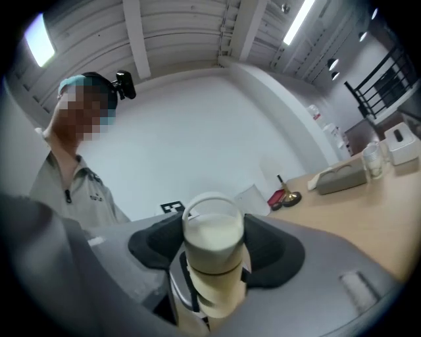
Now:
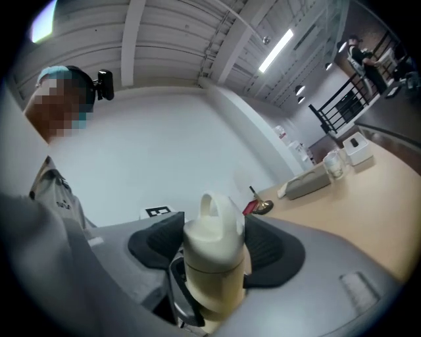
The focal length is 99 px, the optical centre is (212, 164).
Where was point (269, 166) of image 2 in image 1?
[301, 152]
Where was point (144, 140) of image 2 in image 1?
[169, 129]
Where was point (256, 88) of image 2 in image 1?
[284, 62]
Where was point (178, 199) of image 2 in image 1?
[204, 185]
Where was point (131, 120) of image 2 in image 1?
[155, 110]
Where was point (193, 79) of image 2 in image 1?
[212, 59]
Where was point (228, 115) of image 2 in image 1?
[255, 94]
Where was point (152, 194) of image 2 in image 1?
[179, 180]
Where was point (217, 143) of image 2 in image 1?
[244, 125]
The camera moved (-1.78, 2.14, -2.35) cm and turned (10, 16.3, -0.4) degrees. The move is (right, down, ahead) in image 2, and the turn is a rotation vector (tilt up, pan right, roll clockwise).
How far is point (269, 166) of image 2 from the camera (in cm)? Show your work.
Match in image 1: (301, 152)
Lens distortion: too large to triangulate
Depth by eye ≈ 129.0 cm
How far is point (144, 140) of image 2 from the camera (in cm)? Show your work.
Match in image 1: (169, 129)
Lens distortion: too large to triangulate
Depth by eye ≈ 75.9 cm
